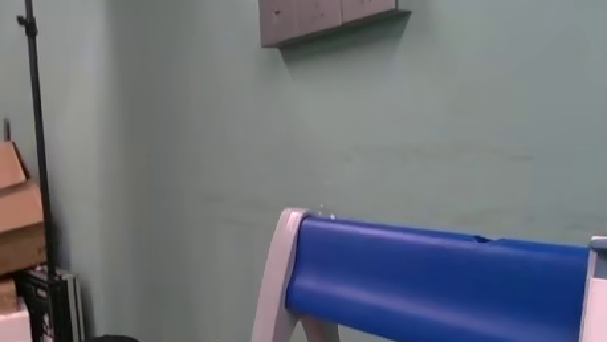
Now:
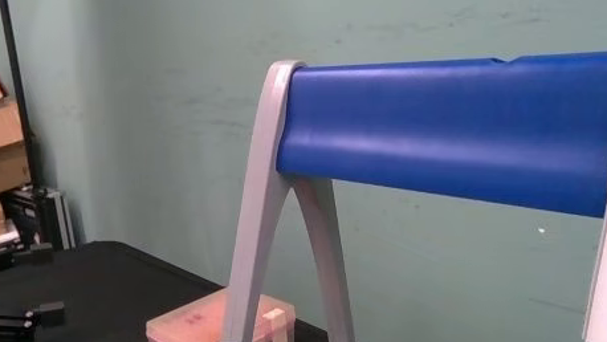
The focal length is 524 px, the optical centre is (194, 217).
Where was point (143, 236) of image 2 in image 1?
[152, 325]
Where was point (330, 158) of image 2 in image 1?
[334, 304]
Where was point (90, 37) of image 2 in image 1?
[114, 132]
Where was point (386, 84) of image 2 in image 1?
[384, 245]
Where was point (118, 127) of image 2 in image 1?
[134, 218]
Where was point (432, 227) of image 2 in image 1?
out of view
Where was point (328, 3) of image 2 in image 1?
[337, 125]
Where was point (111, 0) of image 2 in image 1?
[136, 102]
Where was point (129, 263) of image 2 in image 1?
out of view
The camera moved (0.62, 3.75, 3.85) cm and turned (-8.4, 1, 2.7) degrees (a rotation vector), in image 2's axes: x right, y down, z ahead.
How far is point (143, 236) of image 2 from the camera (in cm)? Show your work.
Same point in image 1: (152, 325)
Lens distortion: small
Without the rotation = (152, 325) rotated by (8.4, -1, -2.7) degrees = (147, 249)
Shift in y = 249 - 236 = 13 px
Pixels from centre = 249 - 217 = 32 px
Depth = (focal length * move down - pixels from centre * move ahead) / shift = (524 * 3.75 - 32 * 3.85) / 13 = (1965 - 123.2) / 13 = 1841.8 / 13 = 141.7 cm
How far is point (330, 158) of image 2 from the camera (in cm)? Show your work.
Same point in image 1: (334, 304)
Lens distortion: small
Without the rotation = (334, 304) rotated by (8.4, -1, -2.7) degrees = (325, 220)
Shift in y = 220 - 158 = 62 px
Pixels from centre = 220 - 217 = 3 px
Depth = (focal length * move down - pixels from centre * move ahead) / shift = (524 * 3.75 - 3 * 3.85) / 62 = (1965 - 11.55) / 62 = 1953.45 / 62 = 31.5 cm
